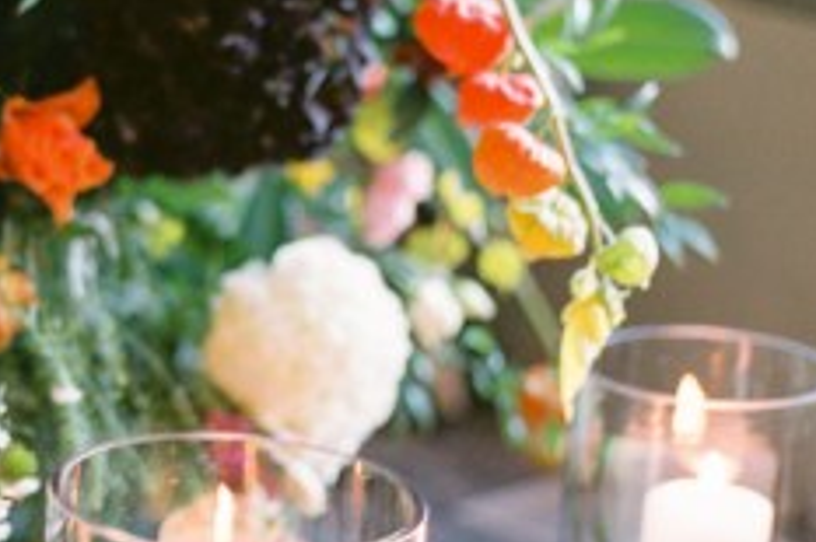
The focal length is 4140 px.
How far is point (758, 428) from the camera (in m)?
1.963
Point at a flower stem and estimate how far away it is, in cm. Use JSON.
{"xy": [527, 54], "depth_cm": 194.8}
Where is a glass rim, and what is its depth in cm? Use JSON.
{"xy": [250, 442], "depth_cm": 181.1}
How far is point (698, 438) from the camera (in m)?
1.964
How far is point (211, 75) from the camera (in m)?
1.988
